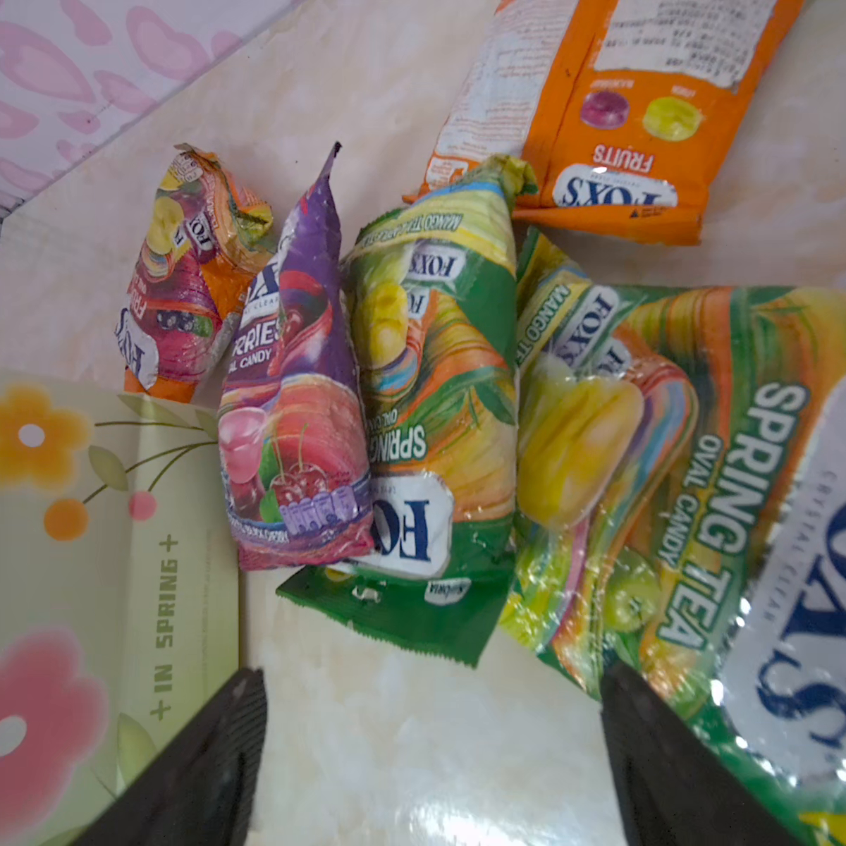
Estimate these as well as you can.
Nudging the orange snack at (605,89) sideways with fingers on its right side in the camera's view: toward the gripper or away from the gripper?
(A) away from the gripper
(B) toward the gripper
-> B
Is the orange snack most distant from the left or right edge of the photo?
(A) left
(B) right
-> A
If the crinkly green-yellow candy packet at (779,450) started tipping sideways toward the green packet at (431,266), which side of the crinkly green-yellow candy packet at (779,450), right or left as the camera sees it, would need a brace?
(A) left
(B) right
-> A
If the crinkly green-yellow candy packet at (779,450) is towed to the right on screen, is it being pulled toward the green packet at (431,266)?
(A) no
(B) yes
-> A
